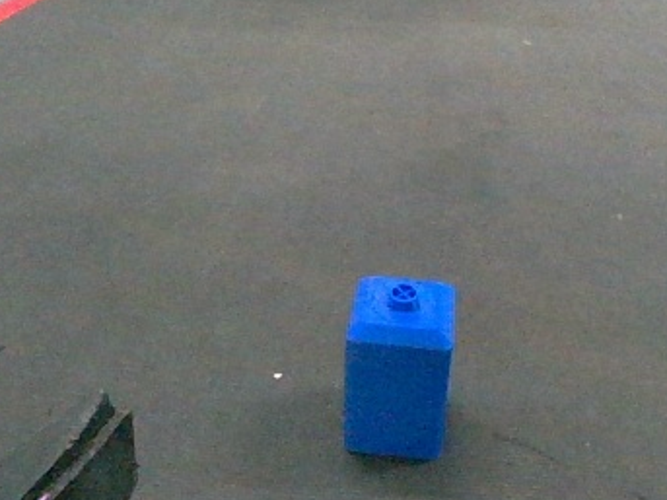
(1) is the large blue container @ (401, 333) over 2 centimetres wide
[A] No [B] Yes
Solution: B
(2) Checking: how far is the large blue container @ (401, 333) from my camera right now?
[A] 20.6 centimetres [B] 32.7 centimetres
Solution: B
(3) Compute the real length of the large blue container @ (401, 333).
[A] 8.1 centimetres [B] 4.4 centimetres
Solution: A
